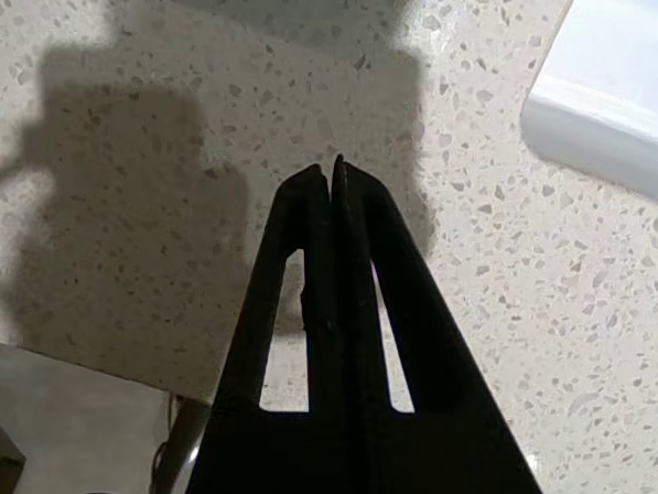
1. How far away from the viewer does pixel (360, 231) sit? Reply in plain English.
From the lens, pixel (360, 231) is about 11.5 cm away.
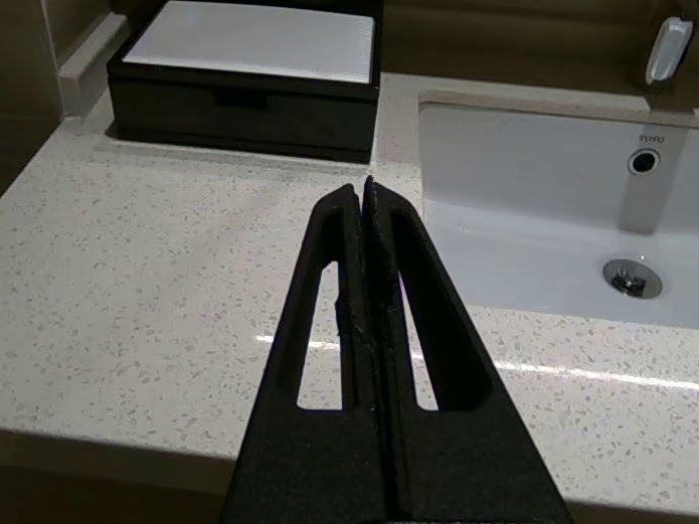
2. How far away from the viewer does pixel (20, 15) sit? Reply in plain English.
From the lens, pixel (20, 15) is about 49.9 cm away.
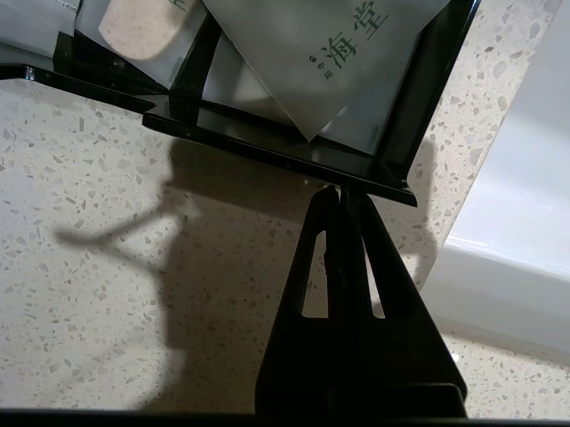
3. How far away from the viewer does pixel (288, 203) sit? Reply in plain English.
From the lens, pixel (288, 203) is about 18.3 cm away.
